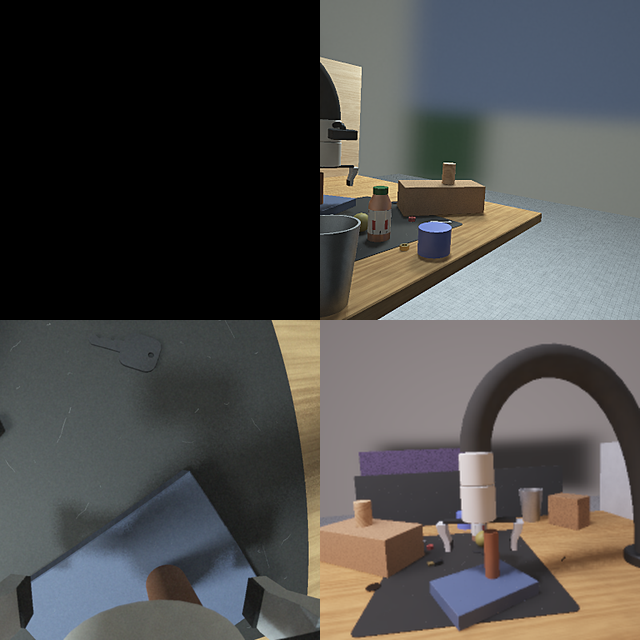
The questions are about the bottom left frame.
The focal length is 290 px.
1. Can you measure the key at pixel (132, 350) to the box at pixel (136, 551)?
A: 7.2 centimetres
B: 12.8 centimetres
B
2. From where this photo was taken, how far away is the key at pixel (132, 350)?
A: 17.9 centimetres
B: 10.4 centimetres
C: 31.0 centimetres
A
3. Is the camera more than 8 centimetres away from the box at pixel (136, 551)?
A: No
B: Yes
B
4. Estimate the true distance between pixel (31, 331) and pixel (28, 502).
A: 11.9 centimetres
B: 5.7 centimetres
A
